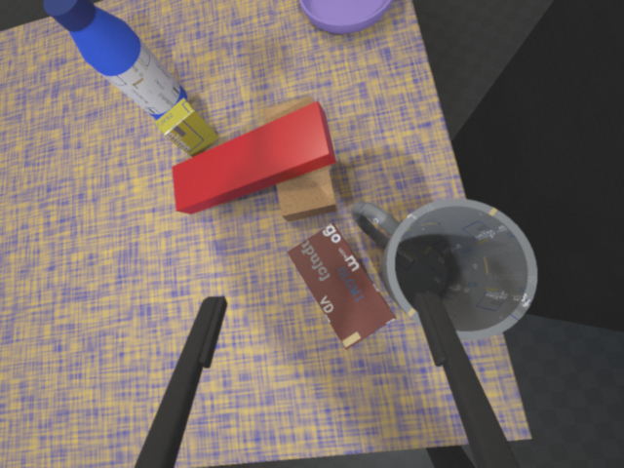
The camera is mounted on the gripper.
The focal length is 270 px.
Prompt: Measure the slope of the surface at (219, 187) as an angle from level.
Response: 14°.

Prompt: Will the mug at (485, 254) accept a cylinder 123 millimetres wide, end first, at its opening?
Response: No.

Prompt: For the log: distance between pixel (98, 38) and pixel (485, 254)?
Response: 336 millimetres.

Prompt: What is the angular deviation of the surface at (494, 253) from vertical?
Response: 3°.

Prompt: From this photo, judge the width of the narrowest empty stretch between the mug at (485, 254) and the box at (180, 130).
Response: 174 millimetres.

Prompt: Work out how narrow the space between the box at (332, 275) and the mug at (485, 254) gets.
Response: 5 millimetres.

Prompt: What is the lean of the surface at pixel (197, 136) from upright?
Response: 0°.

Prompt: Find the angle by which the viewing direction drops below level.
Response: 77°.

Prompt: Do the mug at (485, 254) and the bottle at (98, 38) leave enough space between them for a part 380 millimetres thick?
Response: No.

